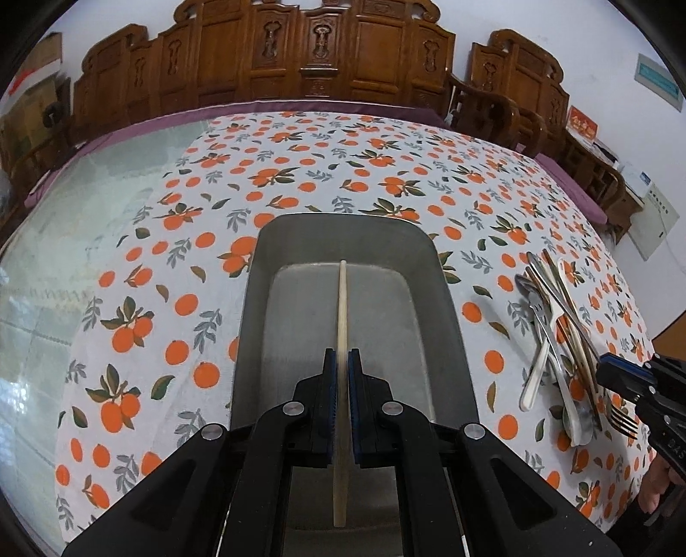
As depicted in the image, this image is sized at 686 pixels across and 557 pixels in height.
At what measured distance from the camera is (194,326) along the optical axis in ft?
0.594

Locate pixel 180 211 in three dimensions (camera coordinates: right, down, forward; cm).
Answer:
(-18.9, -9.4, 25.6)

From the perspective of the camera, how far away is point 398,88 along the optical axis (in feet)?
2.922

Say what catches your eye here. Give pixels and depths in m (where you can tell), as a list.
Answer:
- pale wooden chopstick [342, 309]
- grey metal tray [275, 257]: 0.198 m
- orange-print cloth [300, 172]: 0.314 m

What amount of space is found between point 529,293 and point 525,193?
27.7 centimetres

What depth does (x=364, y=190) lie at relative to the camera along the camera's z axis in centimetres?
30.1

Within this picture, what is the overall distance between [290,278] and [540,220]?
0.402 meters

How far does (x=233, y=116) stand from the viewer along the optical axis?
445 millimetres

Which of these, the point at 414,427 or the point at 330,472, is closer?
the point at 414,427

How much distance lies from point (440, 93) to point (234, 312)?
1.280m

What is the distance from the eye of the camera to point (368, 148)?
37.7 centimetres

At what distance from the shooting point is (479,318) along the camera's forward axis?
0.694 feet

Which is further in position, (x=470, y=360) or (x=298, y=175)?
(x=298, y=175)

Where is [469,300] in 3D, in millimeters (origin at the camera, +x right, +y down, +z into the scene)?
(116, 9, 221)

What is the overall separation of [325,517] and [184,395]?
0.123 metres

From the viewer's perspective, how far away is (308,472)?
0.434 ft

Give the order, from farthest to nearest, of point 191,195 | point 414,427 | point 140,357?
point 191,195
point 140,357
point 414,427

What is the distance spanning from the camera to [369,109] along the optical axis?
833 mm
